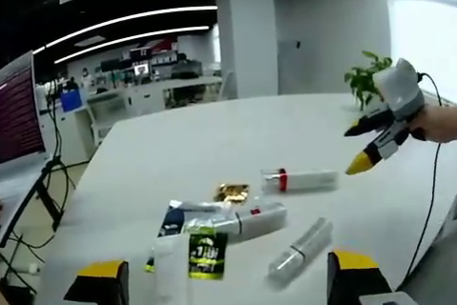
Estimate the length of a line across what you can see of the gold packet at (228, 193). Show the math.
Real size ≈ 6.4 cm
Opposite edges: (216, 193), (248, 193)
Size in the image = 248 − 216 = 32 px
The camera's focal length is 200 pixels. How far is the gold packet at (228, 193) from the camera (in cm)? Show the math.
Distance = focal length × real size / size in the image = 200 × 6.4 / 32 = 40.0 cm
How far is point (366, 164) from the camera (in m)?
0.261
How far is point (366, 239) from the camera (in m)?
0.259
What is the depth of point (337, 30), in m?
2.083
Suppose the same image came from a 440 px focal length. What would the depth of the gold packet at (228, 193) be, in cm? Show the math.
Distance = focal length × real size / size in the image = 440 × 6.4 / 32 = 88.0 cm
